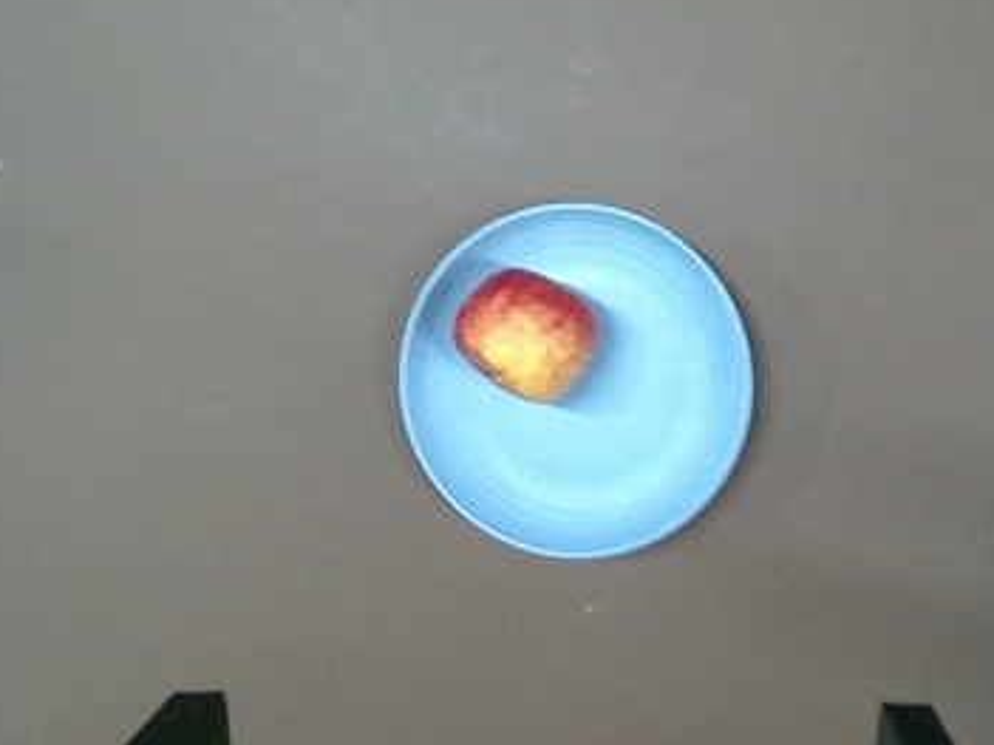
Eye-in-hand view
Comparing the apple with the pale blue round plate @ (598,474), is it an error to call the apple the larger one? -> yes
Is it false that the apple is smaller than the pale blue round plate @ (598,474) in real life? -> no
